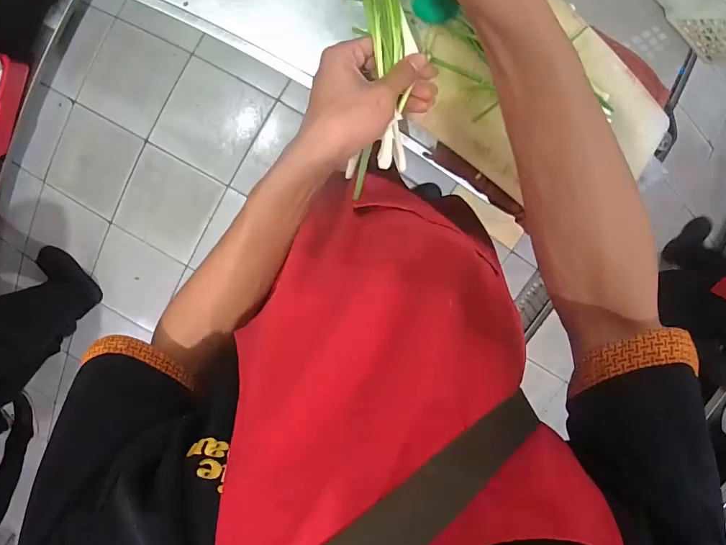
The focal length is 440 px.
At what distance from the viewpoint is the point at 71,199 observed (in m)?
1.24

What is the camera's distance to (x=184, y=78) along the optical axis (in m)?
1.16

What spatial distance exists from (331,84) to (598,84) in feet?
1.08

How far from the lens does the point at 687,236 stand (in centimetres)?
153.6

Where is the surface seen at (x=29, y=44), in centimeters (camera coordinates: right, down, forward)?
(-91.9, -63.9, 84.9)

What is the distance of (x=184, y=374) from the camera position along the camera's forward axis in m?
0.33

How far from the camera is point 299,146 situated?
321mm

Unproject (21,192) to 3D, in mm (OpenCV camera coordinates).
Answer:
(-1184, -279, 1189)

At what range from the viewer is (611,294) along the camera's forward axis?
0.24 metres

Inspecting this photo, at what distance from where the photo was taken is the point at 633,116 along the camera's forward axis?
1.458ft

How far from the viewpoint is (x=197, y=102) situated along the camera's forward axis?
3.864 feet

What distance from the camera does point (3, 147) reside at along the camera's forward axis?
0.99 m

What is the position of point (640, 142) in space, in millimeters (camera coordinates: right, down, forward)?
(349, -161, 458)
